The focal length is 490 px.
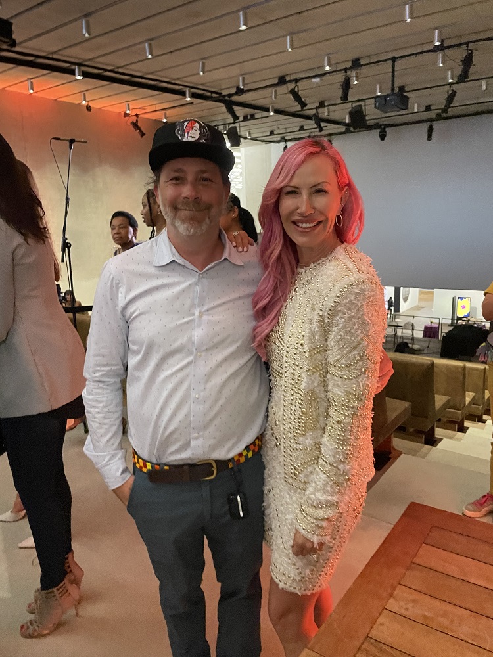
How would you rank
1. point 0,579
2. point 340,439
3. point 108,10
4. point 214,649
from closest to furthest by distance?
point 340,439
point 214,649
point 0,579
point 108,10

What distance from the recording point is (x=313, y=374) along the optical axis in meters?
1.21

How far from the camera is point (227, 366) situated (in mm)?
1312

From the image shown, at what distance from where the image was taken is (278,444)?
133 cm

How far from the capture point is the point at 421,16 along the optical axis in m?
4.52

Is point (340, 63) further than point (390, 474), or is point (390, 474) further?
point (340, 63)

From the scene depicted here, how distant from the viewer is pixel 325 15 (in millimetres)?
4387

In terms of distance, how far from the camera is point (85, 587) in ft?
6.98

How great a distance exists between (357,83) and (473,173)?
354 cm

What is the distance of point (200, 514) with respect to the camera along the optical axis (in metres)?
1.34

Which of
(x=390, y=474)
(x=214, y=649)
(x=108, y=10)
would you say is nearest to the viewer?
(x=214, y=649)

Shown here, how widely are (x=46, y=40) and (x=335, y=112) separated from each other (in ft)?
17.3

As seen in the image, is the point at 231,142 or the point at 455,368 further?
the point at 231,142

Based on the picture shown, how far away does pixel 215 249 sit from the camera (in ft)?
4.55

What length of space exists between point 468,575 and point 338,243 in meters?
1.02

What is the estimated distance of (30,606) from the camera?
2.00 metres

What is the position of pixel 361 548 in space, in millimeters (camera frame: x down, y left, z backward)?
(1063, -558, -2346)

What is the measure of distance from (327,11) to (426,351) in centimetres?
708

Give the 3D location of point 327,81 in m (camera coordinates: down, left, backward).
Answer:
(-3.33, -1.10, -6.55)

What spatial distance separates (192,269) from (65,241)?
4.00m

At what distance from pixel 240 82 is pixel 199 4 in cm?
215

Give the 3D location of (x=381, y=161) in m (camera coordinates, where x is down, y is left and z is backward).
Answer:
(-3.42, -2.77, -9.95)

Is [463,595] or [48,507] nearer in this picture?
[463,595]
